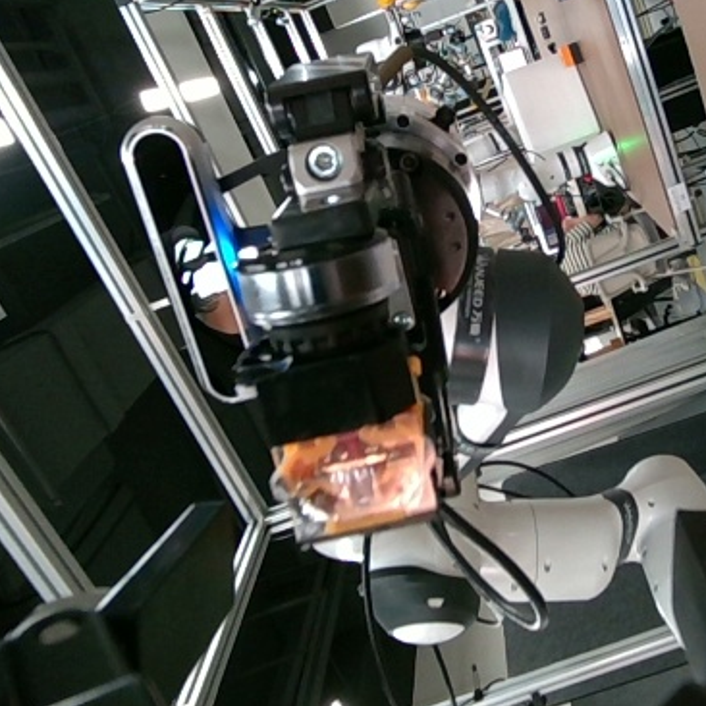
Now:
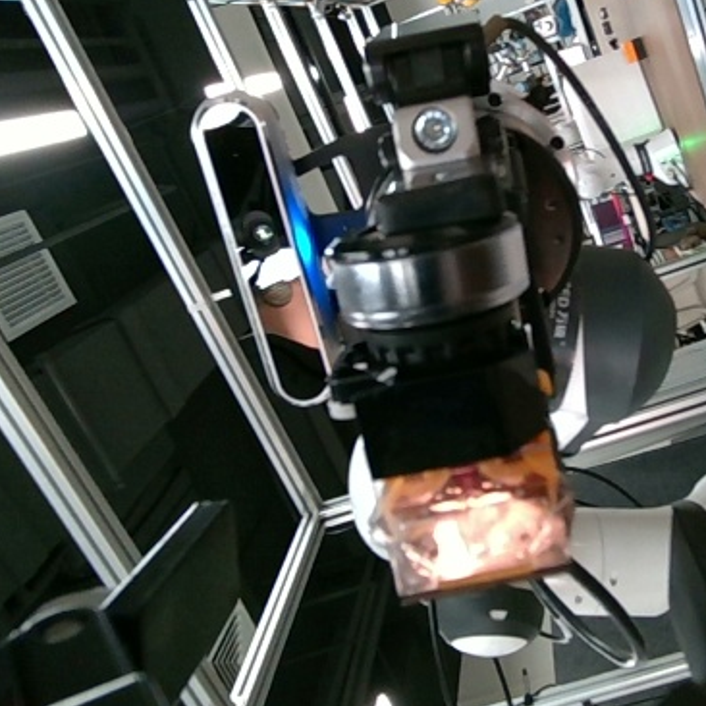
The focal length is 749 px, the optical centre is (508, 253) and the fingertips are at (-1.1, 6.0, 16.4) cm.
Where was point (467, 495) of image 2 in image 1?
[352, 457]
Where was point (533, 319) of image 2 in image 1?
[428, 316]
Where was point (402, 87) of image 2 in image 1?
[299, 125]
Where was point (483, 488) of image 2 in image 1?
[364, 452]
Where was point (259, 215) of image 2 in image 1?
[186, 229]
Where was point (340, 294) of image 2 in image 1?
[244, 298]
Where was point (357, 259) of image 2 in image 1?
[256, 270]
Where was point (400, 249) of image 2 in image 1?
[291, 261]
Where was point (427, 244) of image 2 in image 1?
[313, 256]
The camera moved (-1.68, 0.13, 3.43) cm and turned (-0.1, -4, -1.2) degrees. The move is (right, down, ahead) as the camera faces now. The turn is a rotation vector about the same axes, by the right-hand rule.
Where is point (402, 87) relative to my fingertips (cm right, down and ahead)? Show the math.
Match in image 1: (299, 125)
Lens distortion: small
With the camera's turn undone = (299, 125) rotated by (0.1, 4, 1.2) degrees = (357, 122)
Parallax in x = 357 - 402 = -45 px
Pixels from centre = 357 - 508 = -151 px
Depth = (focal length × move right - pixels from centre × move ahead) / parallax = (749 × (-1.68) - (-151) × 3.43) / (-45) = (-1258.32 - (-517.93)) / (-45) = -740.39 / (-45) = 16.5 cm
Right of the camera = (x - centre x) × depth / focal length = (402 - 508) × 16.5 / 749 = -2.3 cm
Down from the camera = (y - centre y) × depth / focal length = (87 - 253) × 16.5 / 749 = -3.7 cm
Offset = (right, down, depth) - fingertips = (-2.3, -3.7, 16.5) - (-1.1, 6.0, 16.4) = (-1.2, -9.7, 0.1) cm
Is that point where the fingertips would close? no
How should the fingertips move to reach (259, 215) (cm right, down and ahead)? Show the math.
Match in image 1: (186, 229)
Lens distortion: small, but the shift is too small to rely on once the turn is undone
Depth by eye ≈ 26.5 cm
Right of the camera = (x - centre x) × depth / focal length = (259 - 508) × 26.5 / 749 = -8.8 cm
Down from the camera = (y - centre y) × depth / focal length = (215 - 253) × 26.5 / 749 = -1.3 cm
Offset = (right, down, depth) - fingertips = (-8.8, -1.3, 26.5) - (-1.1, 6.0, 16.4) = (-7.7, -7.3, 10.1) cm
Is that point where the fingertips would close? no
